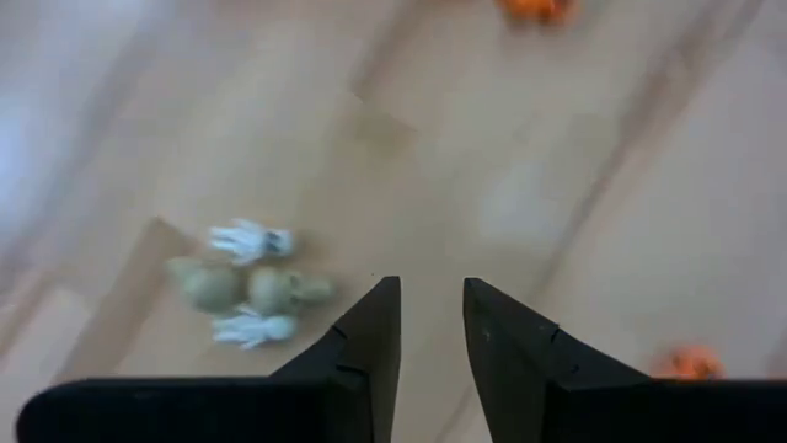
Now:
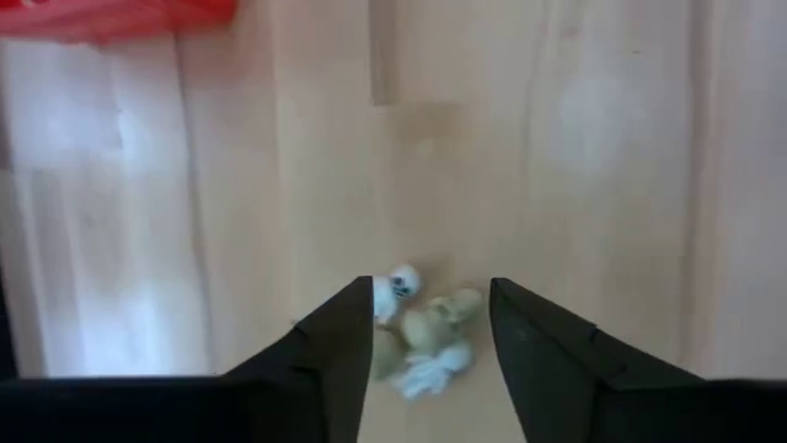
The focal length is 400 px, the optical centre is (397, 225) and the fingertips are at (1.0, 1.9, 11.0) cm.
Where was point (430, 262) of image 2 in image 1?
[310, 238]
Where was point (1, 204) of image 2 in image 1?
out of view
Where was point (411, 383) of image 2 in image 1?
[228, 329]
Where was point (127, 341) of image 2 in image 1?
out of view
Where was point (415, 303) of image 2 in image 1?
[276, 263]
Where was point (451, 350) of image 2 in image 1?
[281, 319]
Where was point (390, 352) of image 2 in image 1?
[227, 292]
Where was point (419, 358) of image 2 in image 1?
[249, 312]
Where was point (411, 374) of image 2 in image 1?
[233, 321]
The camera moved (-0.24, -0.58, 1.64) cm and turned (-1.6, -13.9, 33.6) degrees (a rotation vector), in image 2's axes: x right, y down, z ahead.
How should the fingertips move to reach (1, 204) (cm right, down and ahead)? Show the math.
In image 1: out of view, so can't triangulate
Depth by eye ≈ 22.3 cm
Right of the camera ≈ -22.3 cm
Down from the camera ≈ -1.1 cm
From the fingertips = (right, down, depth) − fingertips = (-22.3, -1.1, 22.3) − (1.0, 1.9, 11.0) = (-23.3, -3.0, 11.3) cm
Is that point where the fingertips would close? no
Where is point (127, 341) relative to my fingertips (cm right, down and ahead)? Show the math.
In image 1: out of view, so can't triangulate
Depth by eye ≈ 21.6 cm
Right of the camera ≈ -14.8 cm
Down from the camera ≈ 6.4 cm
From the fingertips = (right, down, depth) − fingertips = (-14.8, 6.4, 21.6) − (1.0, 1.9, 11.0) = (-15.8, 4.5, 10.6) cm
Is that point where the fingertips would close? no
